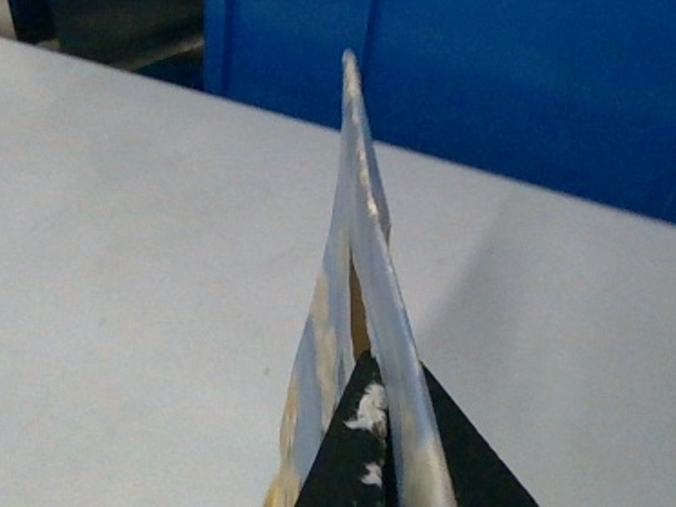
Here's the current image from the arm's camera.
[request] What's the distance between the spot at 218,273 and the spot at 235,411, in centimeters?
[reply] 7.3 centimeters.
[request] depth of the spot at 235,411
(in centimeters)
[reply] 26.6 centimeters.
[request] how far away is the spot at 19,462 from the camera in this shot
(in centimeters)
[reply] 24.6 centimeters.
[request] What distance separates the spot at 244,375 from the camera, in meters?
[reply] 0.278 meters.
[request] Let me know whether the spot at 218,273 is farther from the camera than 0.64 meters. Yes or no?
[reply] No.
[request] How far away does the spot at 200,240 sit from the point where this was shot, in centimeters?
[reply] 33.4 centimeters.
